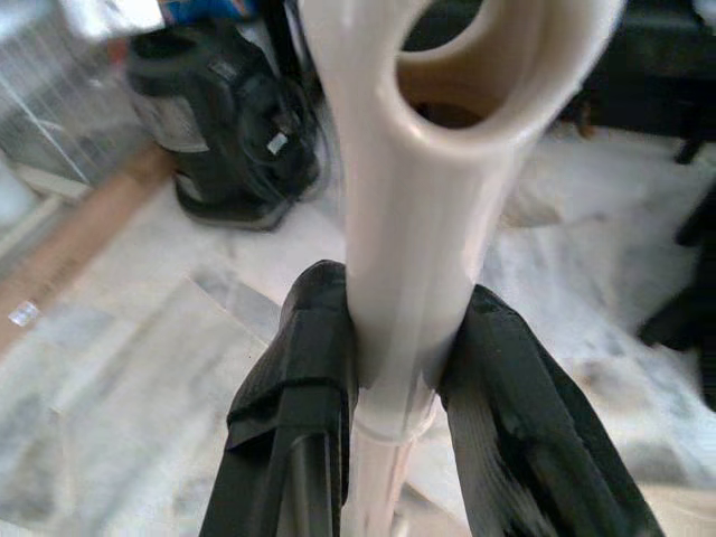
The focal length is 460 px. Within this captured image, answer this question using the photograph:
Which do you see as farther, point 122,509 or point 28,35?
point 28,35

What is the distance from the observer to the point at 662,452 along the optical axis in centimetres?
73.3

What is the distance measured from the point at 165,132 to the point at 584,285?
0.882m

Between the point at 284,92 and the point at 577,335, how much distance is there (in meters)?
0.727

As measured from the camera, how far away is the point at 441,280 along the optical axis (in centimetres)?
6.8

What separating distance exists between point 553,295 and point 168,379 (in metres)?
0.767

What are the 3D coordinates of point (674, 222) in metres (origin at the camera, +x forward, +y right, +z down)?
(0.946, 0.647, -0.095)

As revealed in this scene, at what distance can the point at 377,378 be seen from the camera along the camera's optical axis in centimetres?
8.7

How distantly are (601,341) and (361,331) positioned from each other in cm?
88.3

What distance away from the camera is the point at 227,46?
84.5cm

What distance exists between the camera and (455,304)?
7.4 cm

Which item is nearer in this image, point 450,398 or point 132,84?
point 450,398

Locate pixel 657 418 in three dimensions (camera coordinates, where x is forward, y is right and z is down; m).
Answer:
(0.761, 0.492, 0.254)

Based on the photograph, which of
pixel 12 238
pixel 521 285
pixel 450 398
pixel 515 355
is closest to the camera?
pixel 515 355

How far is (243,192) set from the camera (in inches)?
38.00

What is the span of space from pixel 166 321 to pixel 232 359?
185 millimetres

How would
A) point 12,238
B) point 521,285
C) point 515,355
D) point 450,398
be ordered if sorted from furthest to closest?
point 12,238 → point 521,285 → point 450,398 → point 515,355

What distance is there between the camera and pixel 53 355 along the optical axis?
37.18 inches

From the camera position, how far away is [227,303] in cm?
96.4

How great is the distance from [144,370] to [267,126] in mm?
539

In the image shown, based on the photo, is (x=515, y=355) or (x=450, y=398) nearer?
(x=515, y=355)

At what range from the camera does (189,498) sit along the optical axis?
765 millimetres

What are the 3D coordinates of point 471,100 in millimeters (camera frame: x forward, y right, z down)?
(62, 15, -23)
